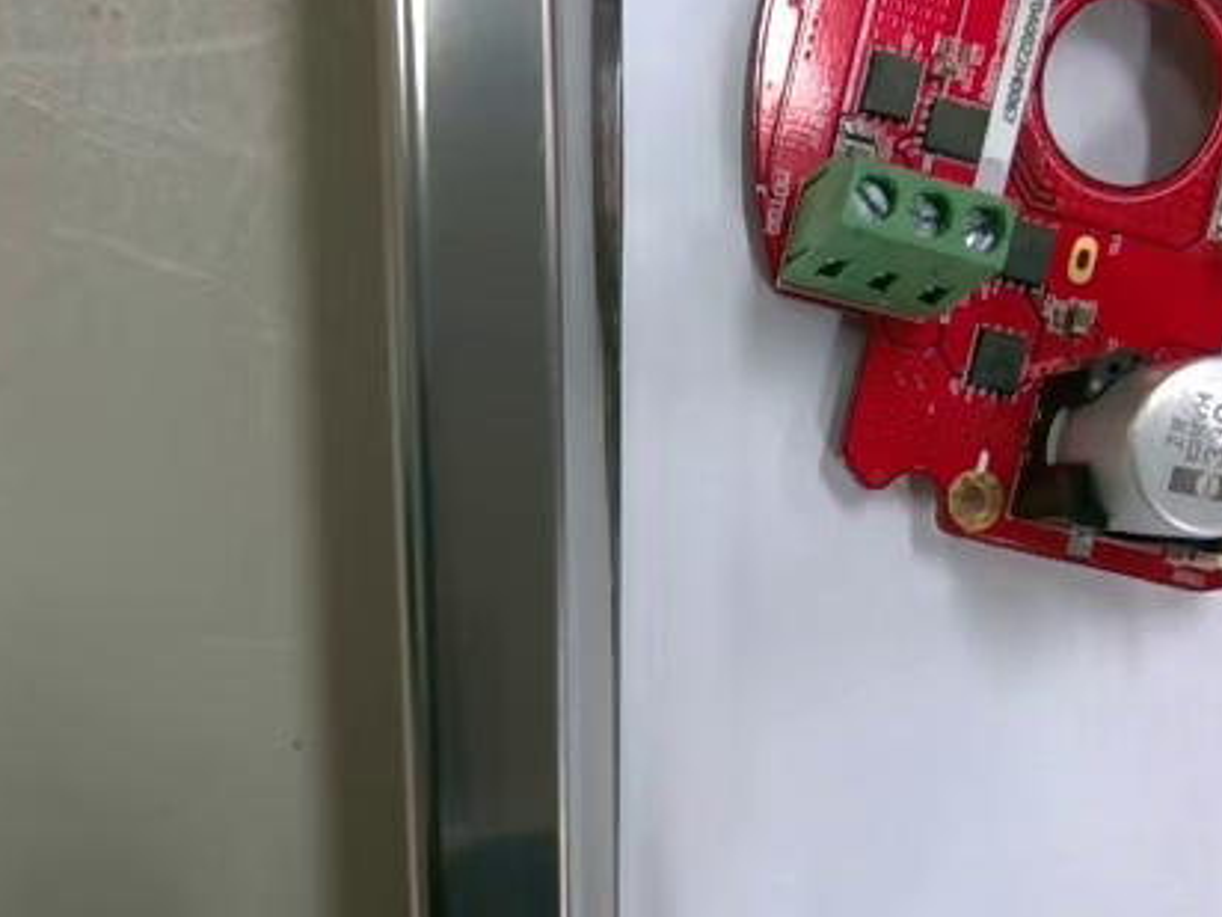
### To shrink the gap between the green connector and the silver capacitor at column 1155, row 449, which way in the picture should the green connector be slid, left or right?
right

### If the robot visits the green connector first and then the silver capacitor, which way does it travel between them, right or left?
right

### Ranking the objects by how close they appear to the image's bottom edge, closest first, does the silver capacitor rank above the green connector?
yes

